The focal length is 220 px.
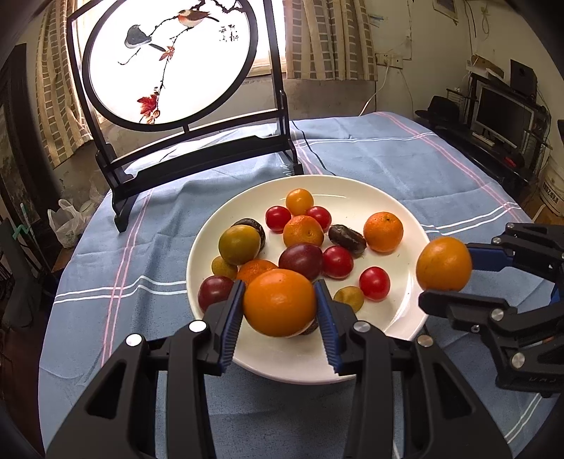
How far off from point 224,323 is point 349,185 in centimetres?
25.1

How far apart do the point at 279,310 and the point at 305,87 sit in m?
1.093

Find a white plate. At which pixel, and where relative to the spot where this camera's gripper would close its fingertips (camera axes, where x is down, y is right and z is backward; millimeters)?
[353,191], offset (-90, 100, -146)

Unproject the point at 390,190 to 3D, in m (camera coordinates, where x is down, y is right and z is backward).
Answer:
(-0.068, 0.180, -0.314)

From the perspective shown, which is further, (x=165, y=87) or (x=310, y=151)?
(x=310, y=151)

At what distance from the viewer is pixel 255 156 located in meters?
0.381

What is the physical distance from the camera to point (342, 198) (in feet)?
0.924

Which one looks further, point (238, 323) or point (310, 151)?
point (310, 151)

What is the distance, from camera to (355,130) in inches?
19.60

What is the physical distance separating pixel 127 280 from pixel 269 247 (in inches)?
7.90

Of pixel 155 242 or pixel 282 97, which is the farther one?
pixel 282 97

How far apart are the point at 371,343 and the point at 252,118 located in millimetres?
365

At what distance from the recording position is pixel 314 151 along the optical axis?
0.426 m

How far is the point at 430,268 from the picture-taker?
0.094 meters

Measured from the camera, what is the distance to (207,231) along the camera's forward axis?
242 mm

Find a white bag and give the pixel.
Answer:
(67, 222)

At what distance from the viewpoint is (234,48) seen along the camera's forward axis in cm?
25.0

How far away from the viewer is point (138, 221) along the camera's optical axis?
32.4cm

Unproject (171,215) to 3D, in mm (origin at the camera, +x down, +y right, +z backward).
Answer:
(-27, -170, -312)

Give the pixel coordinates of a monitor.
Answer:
(501, 113)

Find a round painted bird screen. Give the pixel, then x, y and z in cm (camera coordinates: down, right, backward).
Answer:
(169, 60), at (-26.9, -17.2, -22.7)
